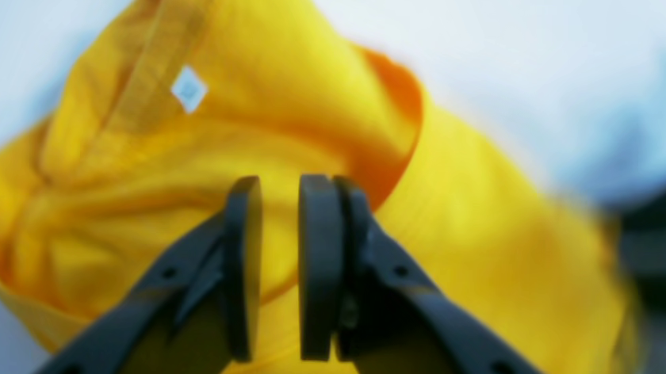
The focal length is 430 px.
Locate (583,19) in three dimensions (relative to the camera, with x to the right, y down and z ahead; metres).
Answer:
(0.119, -0.080, 0.228)

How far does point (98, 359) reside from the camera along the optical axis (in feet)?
0.189

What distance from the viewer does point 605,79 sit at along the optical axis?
0.217 m

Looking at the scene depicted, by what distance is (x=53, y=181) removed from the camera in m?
0.188

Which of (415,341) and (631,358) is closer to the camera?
(415,341)

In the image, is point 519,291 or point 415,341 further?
point 519,291

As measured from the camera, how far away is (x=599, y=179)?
0.201 m

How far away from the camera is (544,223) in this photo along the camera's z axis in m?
0.190

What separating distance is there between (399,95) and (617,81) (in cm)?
10.3

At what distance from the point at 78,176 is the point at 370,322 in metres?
0.161

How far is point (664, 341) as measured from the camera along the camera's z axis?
7.19 inches

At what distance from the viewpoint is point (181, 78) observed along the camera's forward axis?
193 mm

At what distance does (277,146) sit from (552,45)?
140 millimetres

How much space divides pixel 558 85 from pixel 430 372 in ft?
0.619

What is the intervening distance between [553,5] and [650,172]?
9.2 centimetres

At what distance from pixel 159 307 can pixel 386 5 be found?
205 mm

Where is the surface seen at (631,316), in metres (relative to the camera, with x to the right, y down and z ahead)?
(0.123, 0.054, 0.185)

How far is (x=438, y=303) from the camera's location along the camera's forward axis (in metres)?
0.076

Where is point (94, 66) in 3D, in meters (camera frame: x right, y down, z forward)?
(-0.114, -0.058, 0.202)

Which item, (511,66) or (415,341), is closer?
(415,341)

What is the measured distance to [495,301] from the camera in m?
0.177
